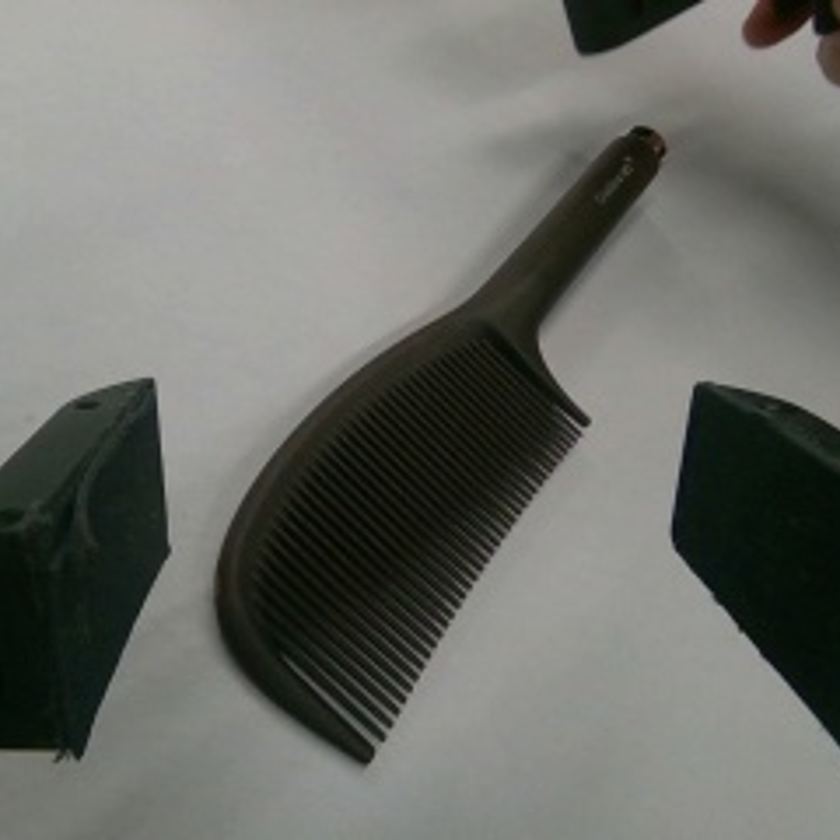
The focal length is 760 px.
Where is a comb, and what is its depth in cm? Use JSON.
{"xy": [397, 509], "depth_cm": 16.6}
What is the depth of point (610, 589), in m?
0.181
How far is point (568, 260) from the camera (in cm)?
21.7
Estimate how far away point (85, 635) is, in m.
0.072
